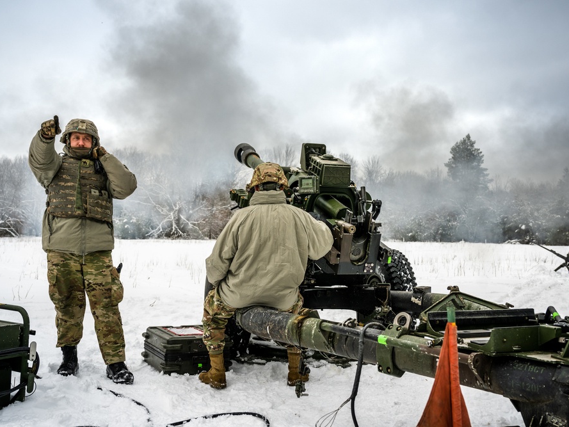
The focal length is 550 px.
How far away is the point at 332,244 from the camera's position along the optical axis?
199 inches

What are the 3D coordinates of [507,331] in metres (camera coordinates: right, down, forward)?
(0.97, 0.51, 2.36)

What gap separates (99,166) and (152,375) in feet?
5.79

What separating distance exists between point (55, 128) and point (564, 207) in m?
22.5

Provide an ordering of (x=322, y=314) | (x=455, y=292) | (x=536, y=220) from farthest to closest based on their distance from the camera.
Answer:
(x=536, y=220) > (x=322, y=314) > (x=455, y=292)

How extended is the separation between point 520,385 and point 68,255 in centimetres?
339

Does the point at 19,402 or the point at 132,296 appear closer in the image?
the point at 19,402

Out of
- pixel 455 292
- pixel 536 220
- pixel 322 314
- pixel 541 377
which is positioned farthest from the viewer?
pixel 536 220

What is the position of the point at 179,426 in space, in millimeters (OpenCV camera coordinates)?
(-631, 1278, 3288)

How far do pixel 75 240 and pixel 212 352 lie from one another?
4.55 feet

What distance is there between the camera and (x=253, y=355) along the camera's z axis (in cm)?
525

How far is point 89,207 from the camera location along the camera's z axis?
172 inches

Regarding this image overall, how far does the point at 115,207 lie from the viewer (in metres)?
22.0

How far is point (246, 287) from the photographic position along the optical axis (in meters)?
4.15

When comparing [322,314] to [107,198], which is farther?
[322,314]

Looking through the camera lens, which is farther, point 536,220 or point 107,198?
point 536,220

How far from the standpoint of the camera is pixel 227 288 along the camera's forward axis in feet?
14.1

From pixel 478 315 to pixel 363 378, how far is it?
1.76 meters

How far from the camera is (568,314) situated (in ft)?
22.0

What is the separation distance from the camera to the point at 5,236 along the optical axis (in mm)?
22379

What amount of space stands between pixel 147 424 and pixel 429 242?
68.8 ft

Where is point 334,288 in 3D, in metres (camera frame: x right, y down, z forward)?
(0.52, 0.78, 5.69)

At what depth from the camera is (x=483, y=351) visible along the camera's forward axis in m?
2.37
